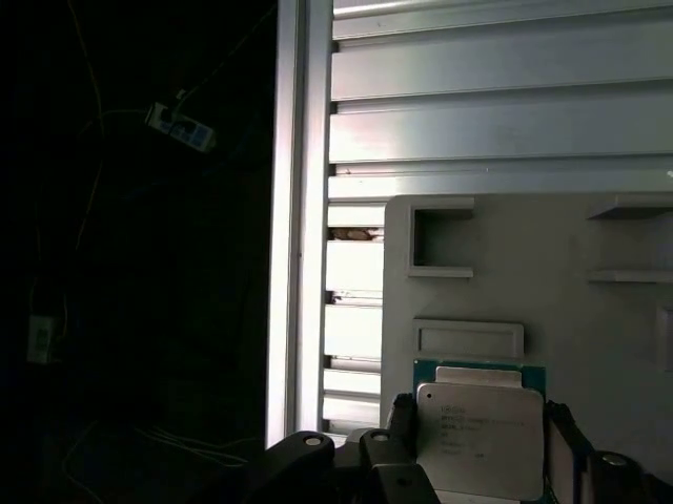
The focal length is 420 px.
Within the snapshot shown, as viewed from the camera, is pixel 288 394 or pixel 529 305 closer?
pixel 529 305

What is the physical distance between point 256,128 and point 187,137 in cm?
21.1

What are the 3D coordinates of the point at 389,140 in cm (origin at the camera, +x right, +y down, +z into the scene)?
(3.4, -7.3, 25.4)

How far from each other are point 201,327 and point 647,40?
1121mm

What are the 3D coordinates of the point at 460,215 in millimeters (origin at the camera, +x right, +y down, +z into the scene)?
(68, -24, 225)

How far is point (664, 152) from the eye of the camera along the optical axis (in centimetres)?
21.7

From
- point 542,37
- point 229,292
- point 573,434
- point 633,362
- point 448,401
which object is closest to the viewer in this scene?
point 573,434

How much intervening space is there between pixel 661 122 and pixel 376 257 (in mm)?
167

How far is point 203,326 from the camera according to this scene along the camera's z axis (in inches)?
45.44

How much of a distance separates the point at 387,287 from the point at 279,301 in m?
0.070

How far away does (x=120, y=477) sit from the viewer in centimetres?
123.0

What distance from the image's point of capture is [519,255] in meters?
0.228

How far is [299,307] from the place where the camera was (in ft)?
0.872

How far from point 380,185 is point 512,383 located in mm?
142

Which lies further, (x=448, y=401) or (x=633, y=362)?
(x=633, y=362)

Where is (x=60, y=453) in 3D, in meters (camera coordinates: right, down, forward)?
(-0.857, 0.605, 1.287)

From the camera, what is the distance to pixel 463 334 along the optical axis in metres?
0.224

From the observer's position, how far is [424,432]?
0.481 ft

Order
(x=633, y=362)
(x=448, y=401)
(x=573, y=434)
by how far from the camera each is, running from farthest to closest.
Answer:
(x=633, y=362) → (x=448, y=401) → (x=573, y=434)

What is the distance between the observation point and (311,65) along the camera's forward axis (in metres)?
0.267

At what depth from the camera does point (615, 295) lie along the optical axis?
0.216 m

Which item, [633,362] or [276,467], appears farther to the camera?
[633,362]

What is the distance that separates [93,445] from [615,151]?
4.912 ft
